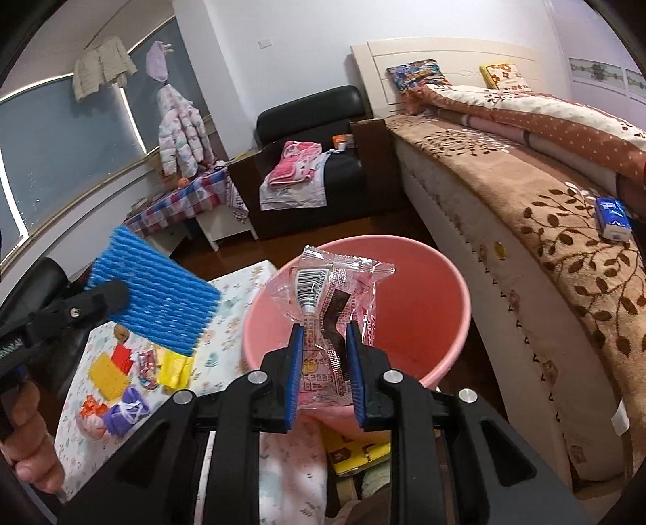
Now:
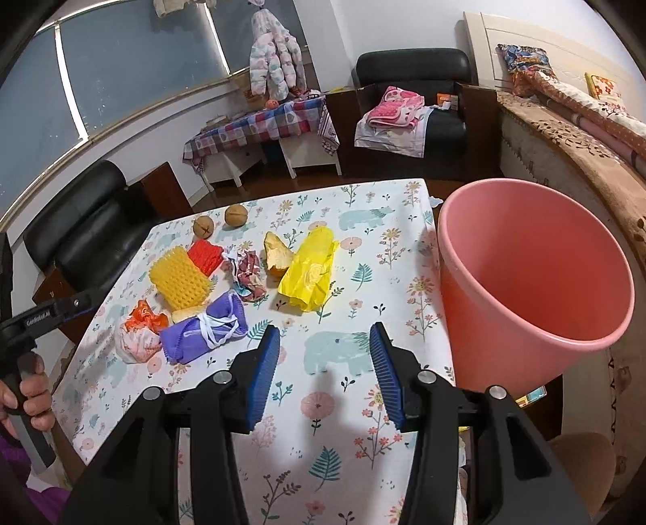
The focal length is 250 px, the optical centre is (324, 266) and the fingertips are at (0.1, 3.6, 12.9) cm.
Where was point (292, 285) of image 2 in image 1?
[164, 377]
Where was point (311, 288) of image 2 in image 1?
[176, 378]
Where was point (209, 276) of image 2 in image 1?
[128, 373]
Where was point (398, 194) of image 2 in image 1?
[245, 281]
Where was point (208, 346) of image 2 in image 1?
[129, 422]
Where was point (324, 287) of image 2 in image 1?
[185, 375]
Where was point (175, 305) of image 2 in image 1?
[109, 397]
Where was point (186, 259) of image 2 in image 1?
[109, 362]
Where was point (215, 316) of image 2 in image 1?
[127, 402]
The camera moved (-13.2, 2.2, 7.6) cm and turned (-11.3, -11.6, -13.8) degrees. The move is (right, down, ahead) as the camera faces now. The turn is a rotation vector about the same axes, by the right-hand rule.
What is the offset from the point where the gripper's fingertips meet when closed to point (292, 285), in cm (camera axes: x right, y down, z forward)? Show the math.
Same point in image 1: (164, 377)
Lens distortion: too large to triangulate
Estimated depth ≈ 20.7 cm
Right of the camera = (x − centre x) × depth / focal length = (292 − 324) × 20.7 / 250 = -2.6 cm
Down from the camera = (y − centre y) × depth / focal length = (285 − 266) × 20.7 / 250 = 1.6 cm
From the fingertips = (right, down, depth) − fingertips = (-2.6, 1.6, 20.7) − (0.1, 3.6, 12.9) = (-2.7, -2.0, 7.8) cm
Would the fingertips close on that exact spot? no
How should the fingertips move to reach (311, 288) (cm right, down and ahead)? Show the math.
Same point in image 1: (176, 378)
Lens distortion: too large to triangulate
Estimated depth ≈ 20.7 cm
Right of the camera = (x − centre x) × depth / focal length = (311 − 324) × 20.7 / 250 = -1.1 cm
Down from the camera = (y − centre y) × depth / focal length = (288 − 266) × 20.7 / 250 = 1.8 cm
From the fingertips = (right, down, depth) − fingertips = (-1.1, 1.8, 20.7) − (0.1, 3.6, 12.9) = (-1.2, -1.8, 7.8) cm
Would the fingertips close on that exact spot? no
